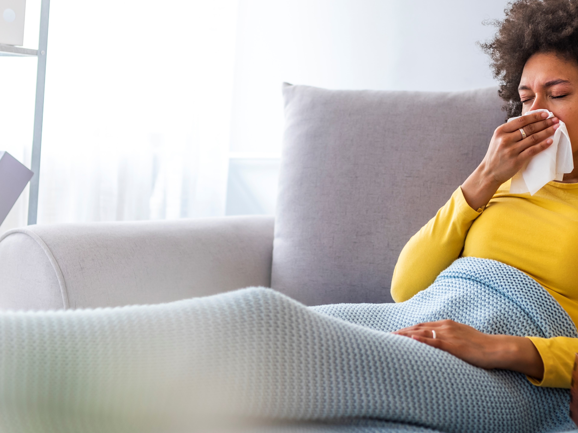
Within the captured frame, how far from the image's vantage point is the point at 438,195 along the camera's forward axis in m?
1.55

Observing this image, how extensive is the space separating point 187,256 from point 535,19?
862mm

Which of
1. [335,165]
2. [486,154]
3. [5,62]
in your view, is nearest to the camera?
[486,154]

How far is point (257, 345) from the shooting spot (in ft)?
2.70

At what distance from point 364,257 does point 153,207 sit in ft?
4.06

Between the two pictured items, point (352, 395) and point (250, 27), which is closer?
point (352, 395)

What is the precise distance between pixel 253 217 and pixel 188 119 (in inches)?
37.5

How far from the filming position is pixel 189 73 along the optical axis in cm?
265

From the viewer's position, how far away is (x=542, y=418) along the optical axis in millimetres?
1000

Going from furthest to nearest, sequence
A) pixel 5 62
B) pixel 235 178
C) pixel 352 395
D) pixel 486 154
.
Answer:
pixel 235 178
pixel 5 62
pixel 486 154
pixel 352 395

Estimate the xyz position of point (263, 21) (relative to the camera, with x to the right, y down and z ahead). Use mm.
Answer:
(-92, -720, 2663)

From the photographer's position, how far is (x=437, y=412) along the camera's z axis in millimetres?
886

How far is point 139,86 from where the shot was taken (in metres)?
2.53

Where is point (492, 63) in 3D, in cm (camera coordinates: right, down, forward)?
(48, -37, 166)

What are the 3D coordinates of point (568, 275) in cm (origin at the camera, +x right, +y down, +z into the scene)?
(47, 10, 116)

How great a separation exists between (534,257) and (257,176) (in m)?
1.66

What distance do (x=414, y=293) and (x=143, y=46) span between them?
1.55 meters

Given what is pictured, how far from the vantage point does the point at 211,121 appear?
2713mm

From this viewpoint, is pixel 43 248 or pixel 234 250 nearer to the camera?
pixel 43 248

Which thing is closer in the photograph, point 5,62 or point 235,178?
point 5,62

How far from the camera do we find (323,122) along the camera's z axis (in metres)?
1.66

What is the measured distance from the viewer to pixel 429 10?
2.13 metres

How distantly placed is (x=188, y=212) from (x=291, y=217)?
1121 mm
